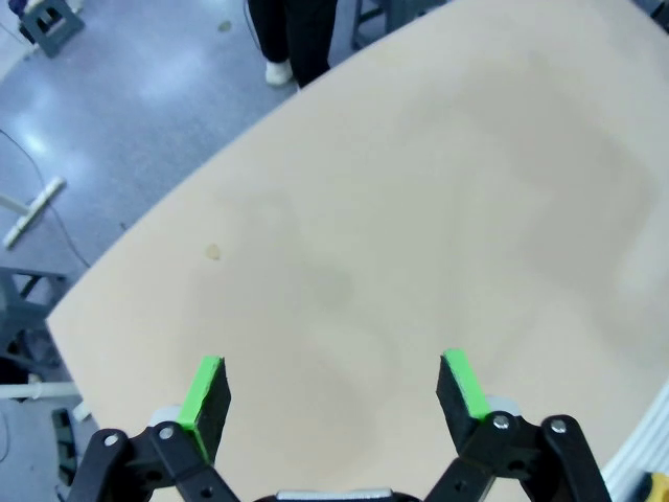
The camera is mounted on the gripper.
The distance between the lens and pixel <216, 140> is 58 in.
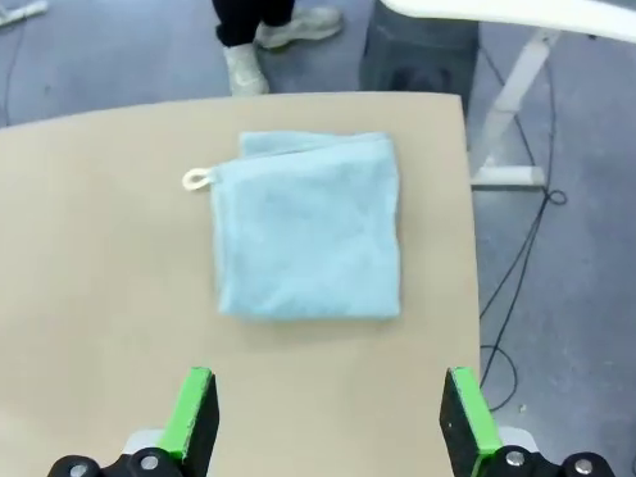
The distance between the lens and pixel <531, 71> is 31 in.
